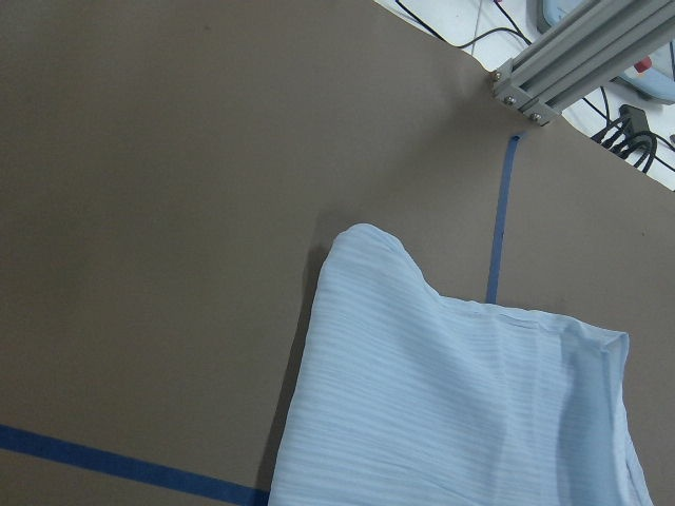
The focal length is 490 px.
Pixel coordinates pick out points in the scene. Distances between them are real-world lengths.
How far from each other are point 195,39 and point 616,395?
1.412 ft

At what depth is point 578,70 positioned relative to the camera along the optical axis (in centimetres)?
40.9

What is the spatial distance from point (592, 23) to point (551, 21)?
37.1 centimetres

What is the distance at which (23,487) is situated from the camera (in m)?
0.231

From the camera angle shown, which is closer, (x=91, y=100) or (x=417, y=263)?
(x=91, y=100)

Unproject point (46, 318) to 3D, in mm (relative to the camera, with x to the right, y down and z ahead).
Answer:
(-153, 33, 257)

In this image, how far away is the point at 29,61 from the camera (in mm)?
291

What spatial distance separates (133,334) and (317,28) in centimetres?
27.6

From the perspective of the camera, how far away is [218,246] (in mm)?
309

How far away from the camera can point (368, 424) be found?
31.6cm

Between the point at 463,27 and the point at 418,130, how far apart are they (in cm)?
31.8

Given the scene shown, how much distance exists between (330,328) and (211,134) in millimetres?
152

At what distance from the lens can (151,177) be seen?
302 millimetres

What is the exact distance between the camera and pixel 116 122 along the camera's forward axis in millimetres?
303

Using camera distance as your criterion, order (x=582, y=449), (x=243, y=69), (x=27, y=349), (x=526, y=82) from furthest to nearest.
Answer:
(x=526, y=82) > (x=582, y=449) > (x=243, y=69) > (x=27, y=349)

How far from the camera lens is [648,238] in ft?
1.663

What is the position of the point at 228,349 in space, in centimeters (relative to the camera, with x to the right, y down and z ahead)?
(-6.5, 5.6, 29.3)

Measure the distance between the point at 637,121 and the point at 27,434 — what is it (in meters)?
0.824

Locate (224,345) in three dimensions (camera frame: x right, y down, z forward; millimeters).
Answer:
(-68, 53, 292)

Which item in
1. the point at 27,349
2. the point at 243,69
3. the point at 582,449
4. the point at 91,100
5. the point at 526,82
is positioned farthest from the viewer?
the point at 526,82

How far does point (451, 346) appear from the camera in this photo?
0.344m

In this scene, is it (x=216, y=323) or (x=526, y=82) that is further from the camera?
(x=526, y=82)
